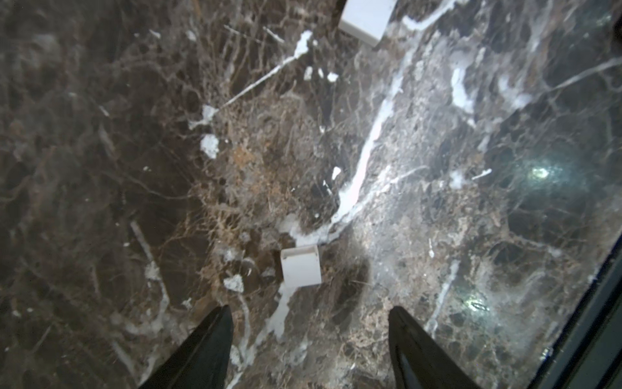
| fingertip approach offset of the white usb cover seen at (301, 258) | 0.019 meters |
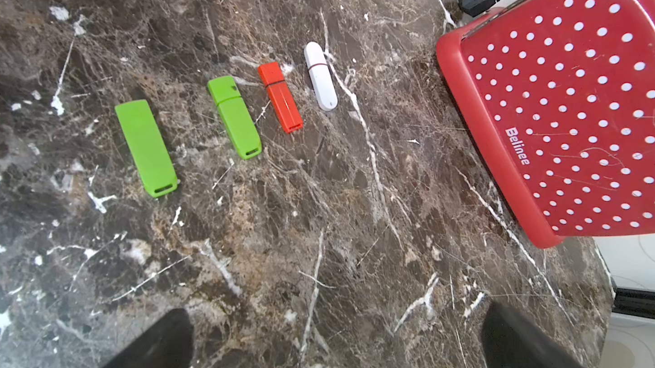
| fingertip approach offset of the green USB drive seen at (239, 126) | 0.143 meters |
